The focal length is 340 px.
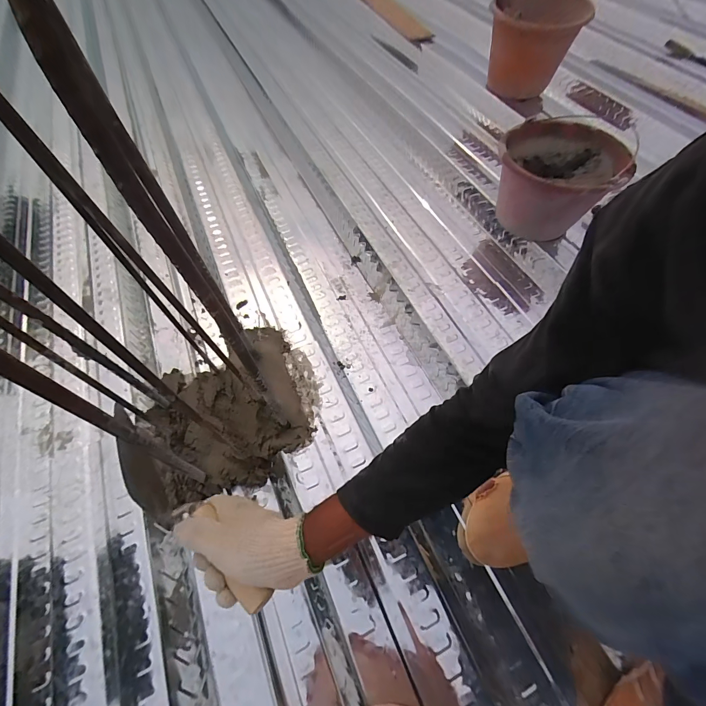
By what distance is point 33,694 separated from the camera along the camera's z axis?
1.397ft

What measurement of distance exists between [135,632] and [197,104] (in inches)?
52.94

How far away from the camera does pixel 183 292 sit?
28.87 inches

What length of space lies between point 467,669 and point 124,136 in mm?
658

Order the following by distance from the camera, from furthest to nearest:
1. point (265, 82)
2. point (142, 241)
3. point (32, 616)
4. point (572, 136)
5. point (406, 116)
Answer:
point (265, 82)
point (406, 116)
point (142, 241)
point (572, 136)
point (32, 616)

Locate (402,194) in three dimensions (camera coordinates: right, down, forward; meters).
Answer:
(0.135, -0.433, 0.916)

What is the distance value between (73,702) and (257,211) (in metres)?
0.89

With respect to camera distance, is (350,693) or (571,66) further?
(571,66)

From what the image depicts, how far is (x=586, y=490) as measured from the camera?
0.14m

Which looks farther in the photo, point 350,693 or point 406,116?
point 406,116

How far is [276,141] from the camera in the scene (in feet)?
3.40

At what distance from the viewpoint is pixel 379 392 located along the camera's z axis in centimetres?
62.7

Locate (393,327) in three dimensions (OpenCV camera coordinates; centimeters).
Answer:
(8.4, -5.2, 69.5)

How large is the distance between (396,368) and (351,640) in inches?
16.19

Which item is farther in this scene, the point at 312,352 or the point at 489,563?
the point at 312,352

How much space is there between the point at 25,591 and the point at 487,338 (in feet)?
2.71

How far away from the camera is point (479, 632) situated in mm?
453

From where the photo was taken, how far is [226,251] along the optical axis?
2.461ft

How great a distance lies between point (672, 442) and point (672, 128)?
144.6 centimetres

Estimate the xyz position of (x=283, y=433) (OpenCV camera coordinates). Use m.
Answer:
(-0.111, 0.127, 0.533)

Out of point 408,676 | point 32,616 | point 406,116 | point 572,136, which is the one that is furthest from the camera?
point 406,116

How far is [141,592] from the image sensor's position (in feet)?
1.43

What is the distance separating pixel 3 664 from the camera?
44.2cm
